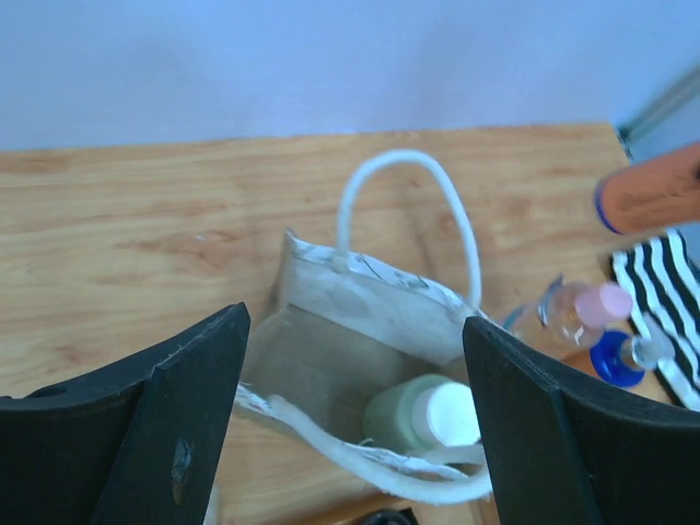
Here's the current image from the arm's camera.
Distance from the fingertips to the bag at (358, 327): 12.8 inches.
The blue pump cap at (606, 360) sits 15.3 inches from the camera.
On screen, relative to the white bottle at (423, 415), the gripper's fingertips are higher.
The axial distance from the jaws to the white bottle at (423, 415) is 1.4 inches.
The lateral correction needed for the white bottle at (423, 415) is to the right.
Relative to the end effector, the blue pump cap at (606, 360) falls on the right.
